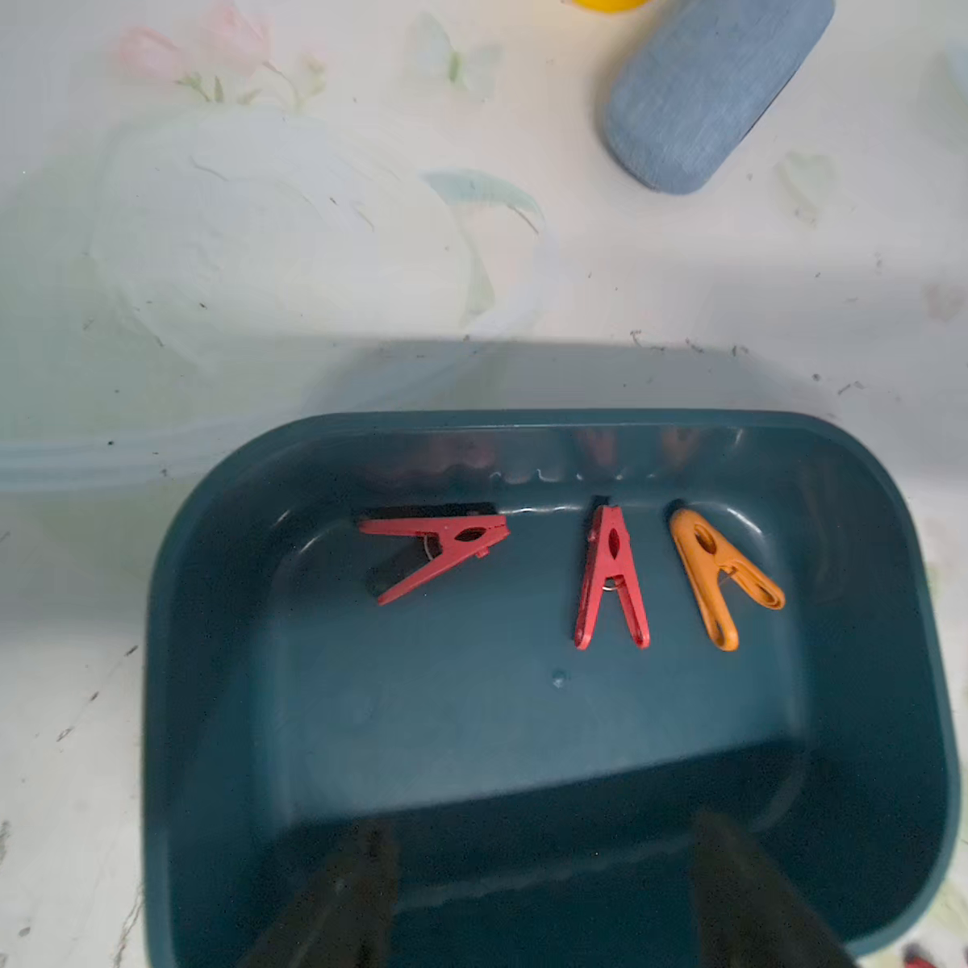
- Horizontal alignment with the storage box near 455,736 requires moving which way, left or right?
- left
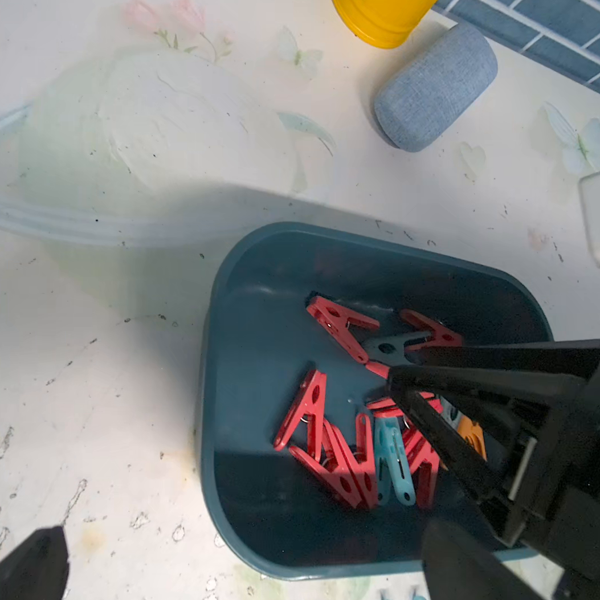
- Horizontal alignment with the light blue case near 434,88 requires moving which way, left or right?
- right
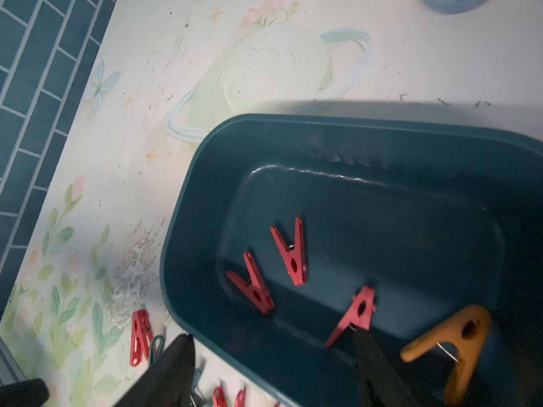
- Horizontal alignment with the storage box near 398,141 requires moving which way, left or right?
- right
